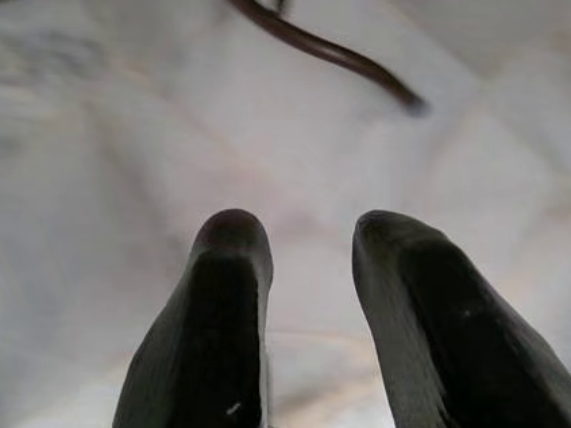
### what is the distance from camera to point (512, 143) minus the distance to point (555, 359)
28.4 inches

### Compared with point (537, 56), is point (339, 369) closer to the camera?
yes

### How far is point (357, 29) beyond point (533, 339) as seen from the camera?
28.2 inches

### Tell me if point (370, 423) is beyond 51 inches from the camera.
no

### Give the 3D distance separating point (512, 143) and point (555, 359).
31.0 inches

### Please estimate how far point (533, 339) lies from point (357, 29).
30.4 inches

